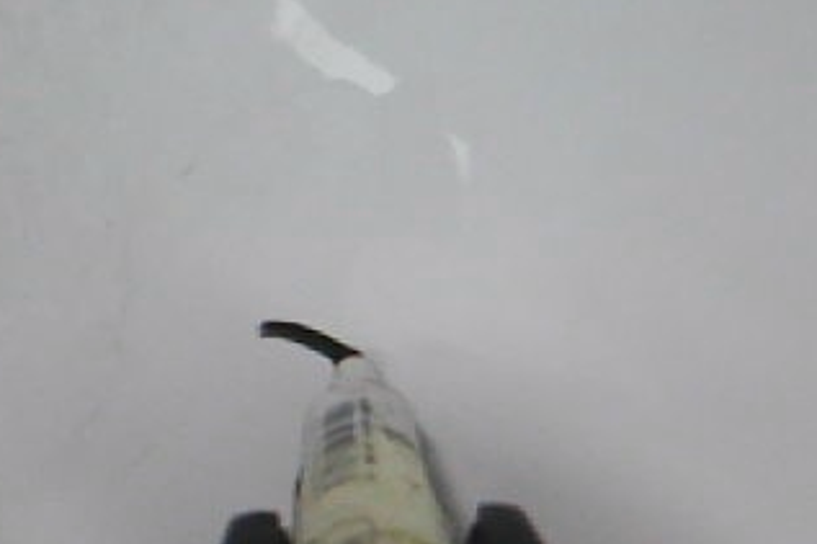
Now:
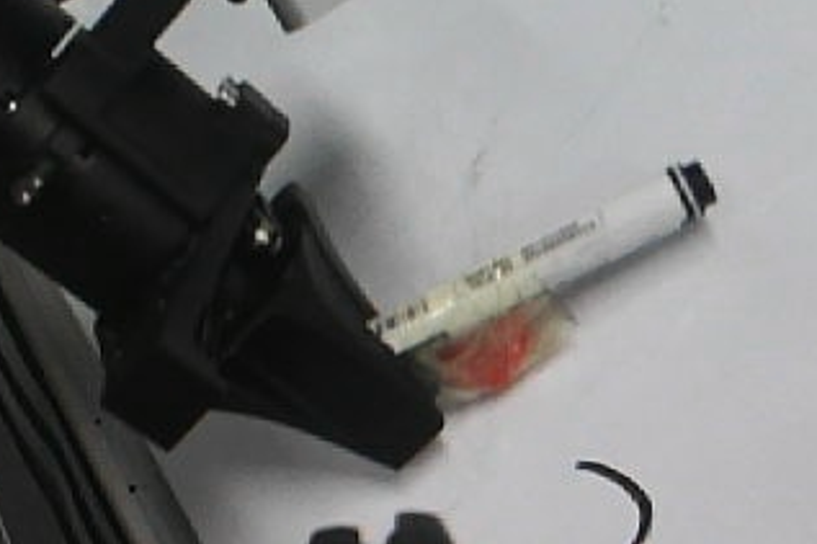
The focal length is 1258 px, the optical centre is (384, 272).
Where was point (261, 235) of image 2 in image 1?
moved
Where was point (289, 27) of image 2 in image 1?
moved
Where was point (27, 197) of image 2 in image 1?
moved
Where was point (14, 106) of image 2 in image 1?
moved
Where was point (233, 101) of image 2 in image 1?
moved
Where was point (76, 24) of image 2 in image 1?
moved
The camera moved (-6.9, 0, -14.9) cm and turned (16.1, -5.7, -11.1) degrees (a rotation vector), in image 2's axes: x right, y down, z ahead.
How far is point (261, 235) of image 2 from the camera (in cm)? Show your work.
In image 1: it moved, so can't triangulate
Depth by eye ≈ 31.6 cm
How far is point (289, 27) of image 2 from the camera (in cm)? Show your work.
In image 1: it moved, so can't triangulate
Depth by eye ≈ 31.2 cm
